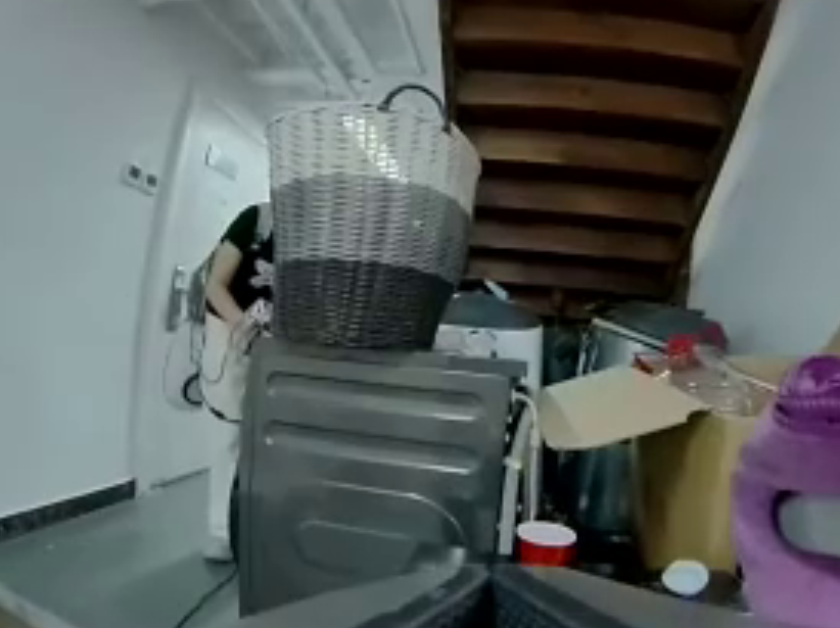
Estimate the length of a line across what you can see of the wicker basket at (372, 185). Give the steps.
Actual span ≈ 41.7 cm
Edge pixels: (371, 106), (379, 348)
Span in the image = √((379 - 371)² + (348 - 106)²) = 242 px
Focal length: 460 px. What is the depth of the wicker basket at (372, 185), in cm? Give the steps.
Distance from the camera = focal length × actual span / span in the image = 460 × 41.7 / 242 = 79.3 cm
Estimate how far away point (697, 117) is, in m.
1.797
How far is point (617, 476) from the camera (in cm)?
161.1
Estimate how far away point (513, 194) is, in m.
2.275
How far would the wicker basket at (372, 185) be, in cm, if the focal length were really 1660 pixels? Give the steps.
Distance from the camera = focal length × actual span / span in the image = 1660 × 41.7 / 242 = 286.0 cm
